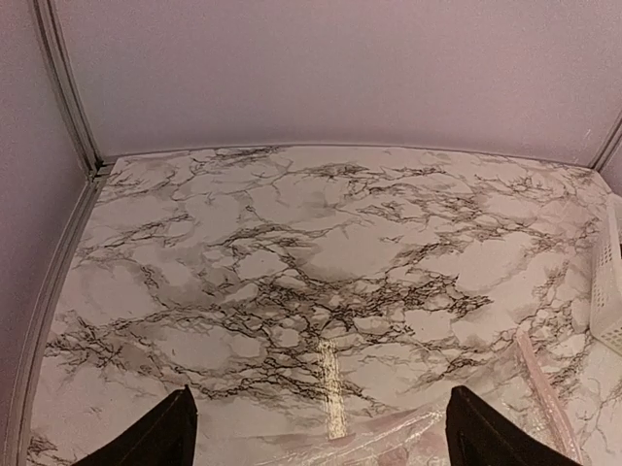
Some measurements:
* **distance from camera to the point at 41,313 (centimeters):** 30.5
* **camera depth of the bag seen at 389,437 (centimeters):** 26.6
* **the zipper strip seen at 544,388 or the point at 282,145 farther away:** point at 282,145
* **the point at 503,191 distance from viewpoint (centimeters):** 51.8
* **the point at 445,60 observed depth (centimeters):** 46.8
